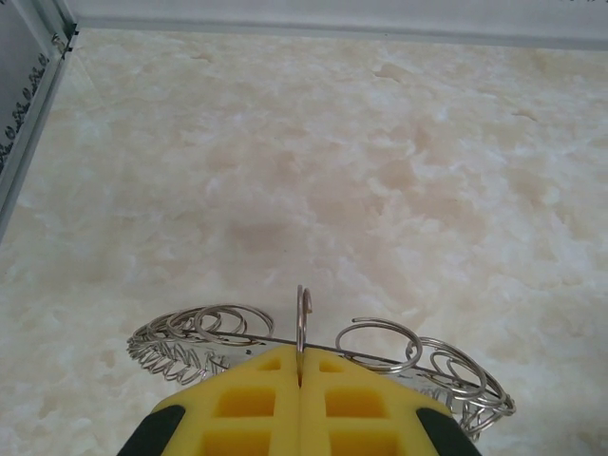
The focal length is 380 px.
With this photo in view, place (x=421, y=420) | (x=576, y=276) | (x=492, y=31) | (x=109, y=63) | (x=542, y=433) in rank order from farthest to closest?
(x=492, y=31) > (x=109, y=63) > (x=576, y=276) > (x=542, y=433) > (x=421, y=420)

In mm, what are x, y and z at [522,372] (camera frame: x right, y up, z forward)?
(176, -111, 289)

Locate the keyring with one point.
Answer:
(299, 323)

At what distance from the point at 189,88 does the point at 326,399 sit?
40.0cm

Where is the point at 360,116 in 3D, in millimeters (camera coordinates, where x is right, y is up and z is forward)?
(67, 122, 398)

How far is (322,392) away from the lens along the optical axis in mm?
70

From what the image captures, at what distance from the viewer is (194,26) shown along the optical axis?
45.2 cm

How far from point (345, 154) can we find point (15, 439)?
0.347 metres

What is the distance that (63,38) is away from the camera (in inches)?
17.96

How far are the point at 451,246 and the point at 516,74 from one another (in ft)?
0.848

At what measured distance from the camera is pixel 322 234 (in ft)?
1.096

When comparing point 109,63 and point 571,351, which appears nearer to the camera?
point 571,351

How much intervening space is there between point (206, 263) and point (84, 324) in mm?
104

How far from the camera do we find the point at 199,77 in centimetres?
41.1

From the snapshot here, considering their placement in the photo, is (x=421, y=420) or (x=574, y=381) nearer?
(x=421, y=420)

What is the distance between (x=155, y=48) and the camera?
42.8 cm

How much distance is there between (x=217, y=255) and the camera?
320mm

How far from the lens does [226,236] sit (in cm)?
32.8
